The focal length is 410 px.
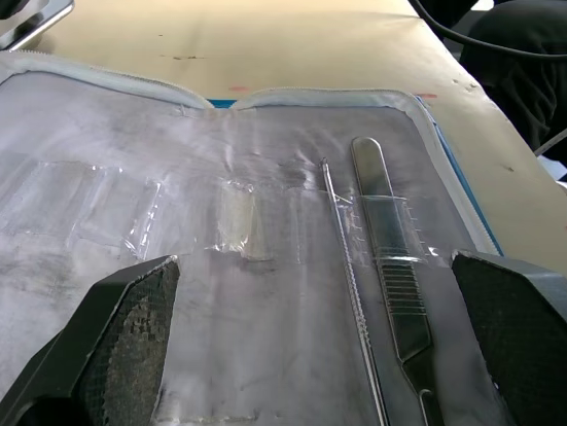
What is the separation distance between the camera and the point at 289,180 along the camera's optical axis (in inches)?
5.53

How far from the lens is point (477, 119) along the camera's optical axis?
19.0cm

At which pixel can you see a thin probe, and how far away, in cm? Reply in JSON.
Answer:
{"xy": [360, 317], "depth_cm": 10.0}

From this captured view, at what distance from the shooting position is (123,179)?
0.139 m

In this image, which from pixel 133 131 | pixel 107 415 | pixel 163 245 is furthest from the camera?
pixel 133 131

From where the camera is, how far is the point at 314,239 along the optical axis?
120 mm

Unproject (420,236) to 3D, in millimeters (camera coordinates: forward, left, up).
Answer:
(120, -40, -7)

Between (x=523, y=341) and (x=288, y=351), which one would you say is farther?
(x=288, y=351)

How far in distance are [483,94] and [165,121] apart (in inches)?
6.20

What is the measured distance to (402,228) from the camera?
0.122 metres

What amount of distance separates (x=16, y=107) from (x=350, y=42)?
19.0 centimetres

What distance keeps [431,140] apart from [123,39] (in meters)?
0.194

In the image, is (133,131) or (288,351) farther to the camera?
(133,131)

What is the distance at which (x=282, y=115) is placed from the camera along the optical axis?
0.573 ft

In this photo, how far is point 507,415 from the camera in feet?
0.271

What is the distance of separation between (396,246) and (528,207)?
0.203 ft

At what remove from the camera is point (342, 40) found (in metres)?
0.263

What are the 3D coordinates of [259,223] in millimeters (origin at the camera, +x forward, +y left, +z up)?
(125, 7, -3)
